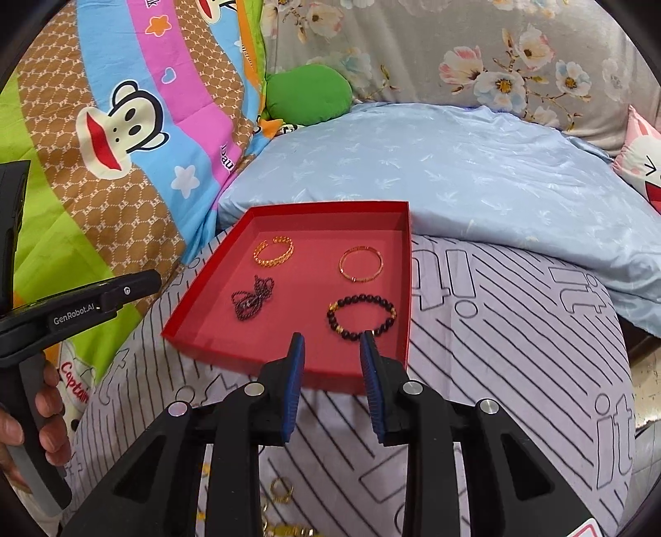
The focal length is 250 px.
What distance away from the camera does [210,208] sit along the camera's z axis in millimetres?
449

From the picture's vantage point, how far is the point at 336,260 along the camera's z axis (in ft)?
1.078

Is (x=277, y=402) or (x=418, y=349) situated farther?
(x=418, y=349)

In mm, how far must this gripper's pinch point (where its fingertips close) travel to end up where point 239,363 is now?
116

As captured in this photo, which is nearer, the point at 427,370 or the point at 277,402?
the point at 277,402

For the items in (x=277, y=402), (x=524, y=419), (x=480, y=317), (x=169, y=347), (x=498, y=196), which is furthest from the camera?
(x=498, y=196)

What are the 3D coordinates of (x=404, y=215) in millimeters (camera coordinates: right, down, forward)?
(97, -83, 328)

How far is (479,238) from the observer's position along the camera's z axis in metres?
0.301

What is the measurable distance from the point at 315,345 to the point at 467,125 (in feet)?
2.622

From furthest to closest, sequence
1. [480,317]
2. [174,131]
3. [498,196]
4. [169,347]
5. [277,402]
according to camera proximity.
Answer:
[174,131] > [498,196] > [169,347] > [480,317] > [277,402]

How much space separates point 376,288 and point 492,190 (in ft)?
0.883

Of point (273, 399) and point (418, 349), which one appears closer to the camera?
point (273, 399)

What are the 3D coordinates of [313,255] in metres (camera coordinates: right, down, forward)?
(-0.024, -0.029, 0.343)

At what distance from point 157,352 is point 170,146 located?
0.357 meters

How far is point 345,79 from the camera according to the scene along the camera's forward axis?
32.39 inches

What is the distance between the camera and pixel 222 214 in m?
0.460

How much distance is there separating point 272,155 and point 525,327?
0.631 m

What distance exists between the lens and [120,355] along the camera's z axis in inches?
10.39

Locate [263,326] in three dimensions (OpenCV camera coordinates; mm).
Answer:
(-76, 53, 273)

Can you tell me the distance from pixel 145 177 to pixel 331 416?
43.4 cm

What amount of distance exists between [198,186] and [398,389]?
481 mm

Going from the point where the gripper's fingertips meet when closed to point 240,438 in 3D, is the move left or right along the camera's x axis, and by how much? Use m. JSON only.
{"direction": "left", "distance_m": 0.025}

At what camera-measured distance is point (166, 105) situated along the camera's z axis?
1.138 ft

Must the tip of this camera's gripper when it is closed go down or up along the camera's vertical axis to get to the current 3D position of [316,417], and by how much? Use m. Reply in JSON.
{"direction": "down", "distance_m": 0.081}

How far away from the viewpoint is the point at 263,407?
71 mm

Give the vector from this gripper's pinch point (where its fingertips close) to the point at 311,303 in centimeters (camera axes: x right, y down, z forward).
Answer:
(-2.4, -0.8, 15.6)

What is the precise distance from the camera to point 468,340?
21.7 cm
